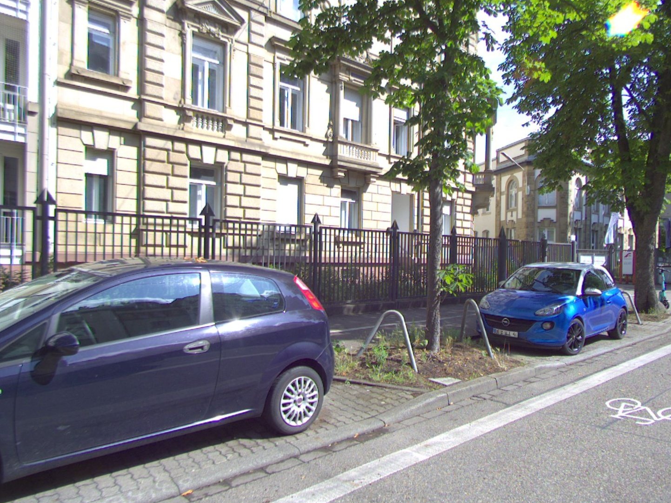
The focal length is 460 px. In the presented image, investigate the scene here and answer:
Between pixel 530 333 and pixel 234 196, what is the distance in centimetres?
1052

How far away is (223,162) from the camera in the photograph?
49.2 feet

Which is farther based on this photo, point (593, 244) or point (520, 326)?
point (593, 244)

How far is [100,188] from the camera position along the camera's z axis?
13.3 metres

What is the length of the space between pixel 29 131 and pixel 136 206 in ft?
9.97

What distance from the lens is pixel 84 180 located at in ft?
45.2

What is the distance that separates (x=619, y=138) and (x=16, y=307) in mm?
14284

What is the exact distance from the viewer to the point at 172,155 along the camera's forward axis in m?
13.9

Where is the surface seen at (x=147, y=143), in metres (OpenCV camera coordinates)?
(-5.44, -3.00, 13.47)

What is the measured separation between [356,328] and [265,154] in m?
9.13

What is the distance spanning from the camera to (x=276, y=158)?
1647cm

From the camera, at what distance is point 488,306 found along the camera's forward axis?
331 inches

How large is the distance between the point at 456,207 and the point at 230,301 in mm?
20746

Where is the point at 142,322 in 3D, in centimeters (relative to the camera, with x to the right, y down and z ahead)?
(-179, 64, 432)

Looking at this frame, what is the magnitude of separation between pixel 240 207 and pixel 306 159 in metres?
3.28

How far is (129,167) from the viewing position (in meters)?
13.4

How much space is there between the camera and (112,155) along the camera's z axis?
1325cm

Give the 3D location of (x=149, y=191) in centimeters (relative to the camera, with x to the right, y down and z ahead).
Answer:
(-537, -168, 1349)

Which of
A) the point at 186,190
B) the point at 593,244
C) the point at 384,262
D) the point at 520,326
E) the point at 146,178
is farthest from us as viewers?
the point at 593,244

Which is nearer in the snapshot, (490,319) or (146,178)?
(490,319)

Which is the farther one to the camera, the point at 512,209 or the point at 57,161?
the point at 512,209

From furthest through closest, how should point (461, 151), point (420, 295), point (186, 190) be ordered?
point (186, 190) → point (420, 295) → point (461, 151)

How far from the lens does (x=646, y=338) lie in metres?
9.24
